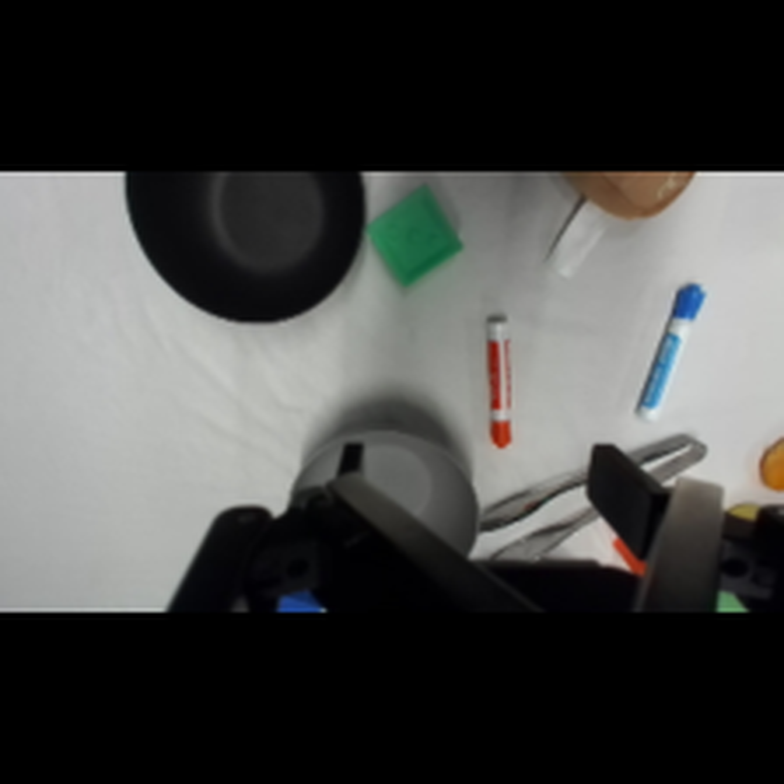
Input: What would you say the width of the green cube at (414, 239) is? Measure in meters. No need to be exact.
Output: roughly 0.06m
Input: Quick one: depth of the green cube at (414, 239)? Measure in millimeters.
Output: I'd say 325mm.
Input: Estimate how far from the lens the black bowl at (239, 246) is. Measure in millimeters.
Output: Around 377mm.
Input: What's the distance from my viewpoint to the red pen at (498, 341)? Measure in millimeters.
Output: The camera is 388mm from the red pen at (498, 341).
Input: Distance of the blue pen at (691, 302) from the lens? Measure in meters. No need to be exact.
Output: Somewhere near 0.37m.
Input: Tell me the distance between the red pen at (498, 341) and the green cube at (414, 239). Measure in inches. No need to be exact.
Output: ~5in
